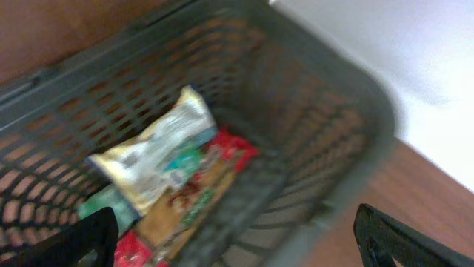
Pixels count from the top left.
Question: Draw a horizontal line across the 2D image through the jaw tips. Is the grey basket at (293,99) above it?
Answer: yes

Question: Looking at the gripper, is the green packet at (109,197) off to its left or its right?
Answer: left

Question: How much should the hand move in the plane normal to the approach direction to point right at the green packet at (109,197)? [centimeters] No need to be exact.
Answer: 22 to the left and 20 down

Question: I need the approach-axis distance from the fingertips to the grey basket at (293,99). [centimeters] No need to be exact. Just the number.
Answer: 28

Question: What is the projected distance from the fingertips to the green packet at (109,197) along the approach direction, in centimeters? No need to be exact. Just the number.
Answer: 24

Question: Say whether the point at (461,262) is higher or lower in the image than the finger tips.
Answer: lower

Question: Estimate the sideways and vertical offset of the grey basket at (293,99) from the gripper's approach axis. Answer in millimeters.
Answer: 84 to the right and 39 down

